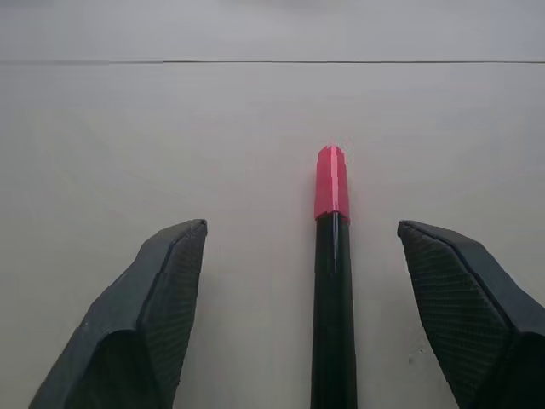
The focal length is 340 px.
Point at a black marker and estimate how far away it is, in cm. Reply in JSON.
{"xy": [331, 325], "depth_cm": 9.1}
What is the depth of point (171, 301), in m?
0.069
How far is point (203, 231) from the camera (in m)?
0.103
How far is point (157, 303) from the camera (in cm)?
6.3
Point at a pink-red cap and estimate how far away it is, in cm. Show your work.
Position in the image: (329, 183)
Edge pixels: (316, 182), (347, 182)
Size in pixels = 347 - 316 = 31 px
Actual size ≈ 1.1 cm
Depth = focal length × actual size / size in pixels = 340 × 1.1 / 31 = 12.1 cm
